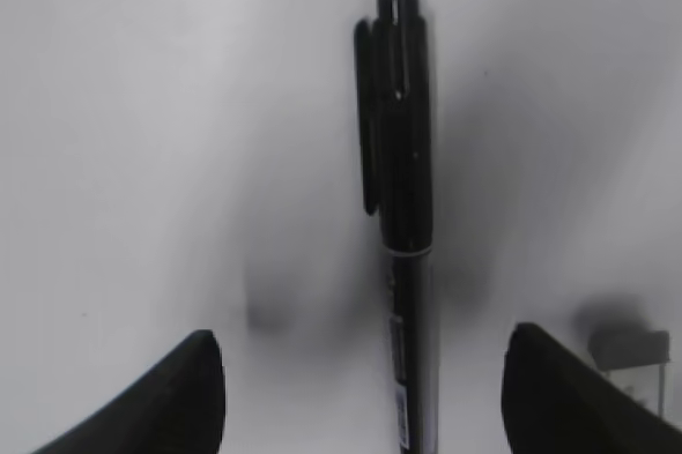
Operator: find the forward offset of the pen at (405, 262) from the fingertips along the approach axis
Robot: 7 mm more.
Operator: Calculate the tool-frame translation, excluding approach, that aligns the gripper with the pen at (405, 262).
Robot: Go 8 mm right and 22 mm up.
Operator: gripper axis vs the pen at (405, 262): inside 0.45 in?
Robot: No.
